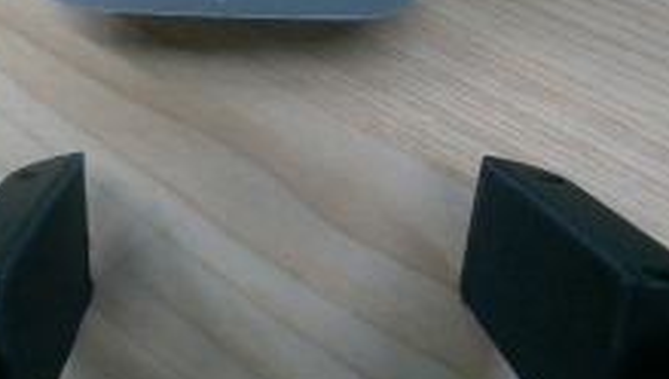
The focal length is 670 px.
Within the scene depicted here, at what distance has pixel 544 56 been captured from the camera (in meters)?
0.140

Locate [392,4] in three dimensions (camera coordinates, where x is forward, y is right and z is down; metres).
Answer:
(0.110, 0.009, -0.030)

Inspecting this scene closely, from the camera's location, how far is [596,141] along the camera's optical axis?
13.2cm

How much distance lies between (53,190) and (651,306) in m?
0.065

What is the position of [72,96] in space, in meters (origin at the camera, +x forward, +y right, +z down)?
(0.119, -0.050, -0.018)

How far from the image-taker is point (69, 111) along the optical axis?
0.385 ft

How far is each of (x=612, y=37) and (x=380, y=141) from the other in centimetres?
5.6

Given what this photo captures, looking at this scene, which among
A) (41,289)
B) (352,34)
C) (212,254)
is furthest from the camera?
(352,34)

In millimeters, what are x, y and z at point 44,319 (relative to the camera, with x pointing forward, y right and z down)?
(71, -33, 15)

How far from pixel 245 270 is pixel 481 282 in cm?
3.6

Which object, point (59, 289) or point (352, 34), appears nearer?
point (59, 289)

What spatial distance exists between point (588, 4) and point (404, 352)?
87mm

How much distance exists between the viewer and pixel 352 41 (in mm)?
135

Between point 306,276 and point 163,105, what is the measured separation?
4.2cm

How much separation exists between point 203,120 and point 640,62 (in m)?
0.087

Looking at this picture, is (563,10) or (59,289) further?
(563,10)

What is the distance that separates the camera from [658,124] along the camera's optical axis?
0.136 meters

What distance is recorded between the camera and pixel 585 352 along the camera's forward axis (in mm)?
75

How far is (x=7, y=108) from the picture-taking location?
11.6cm

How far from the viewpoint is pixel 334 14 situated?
0.110m

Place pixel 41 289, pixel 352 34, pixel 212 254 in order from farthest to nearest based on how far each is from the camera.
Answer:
pixel 352 34 → pixel 212 254 → pixel 41 289

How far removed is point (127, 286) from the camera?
4.09 inches

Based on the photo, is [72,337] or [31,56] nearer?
[72,337]
